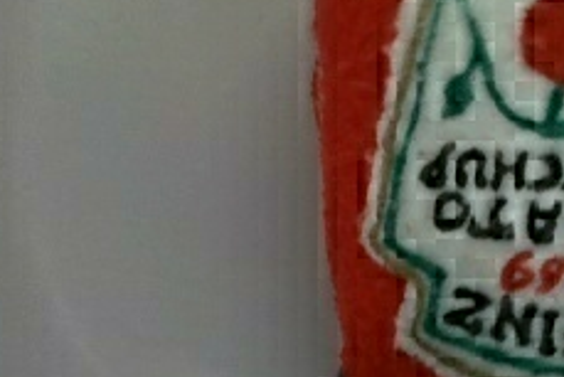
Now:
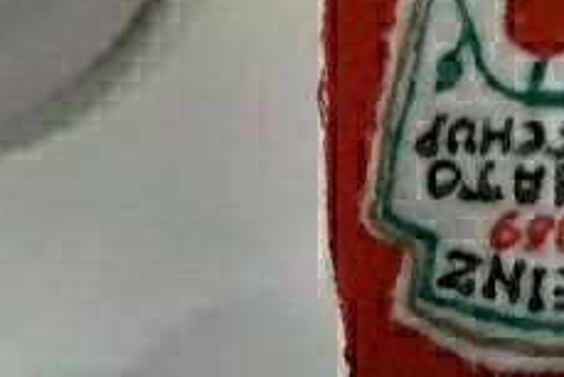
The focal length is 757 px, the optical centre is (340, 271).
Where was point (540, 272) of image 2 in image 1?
moved
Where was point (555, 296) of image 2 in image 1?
moved
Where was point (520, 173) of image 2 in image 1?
moved
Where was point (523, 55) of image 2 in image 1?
moved
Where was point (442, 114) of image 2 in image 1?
moved
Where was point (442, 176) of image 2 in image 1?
moved
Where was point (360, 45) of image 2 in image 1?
moved
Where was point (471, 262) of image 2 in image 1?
moved
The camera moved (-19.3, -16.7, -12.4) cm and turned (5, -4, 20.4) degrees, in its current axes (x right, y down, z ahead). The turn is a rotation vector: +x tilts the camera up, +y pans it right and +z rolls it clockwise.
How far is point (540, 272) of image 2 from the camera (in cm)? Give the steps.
In image 1: it moved, so can't triangulate
Estimated depth ≈ 13.0 cm
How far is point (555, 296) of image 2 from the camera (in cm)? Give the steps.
In image 1: it moved, so can't triangulate
Estimated depth ≈ 13.0 cm
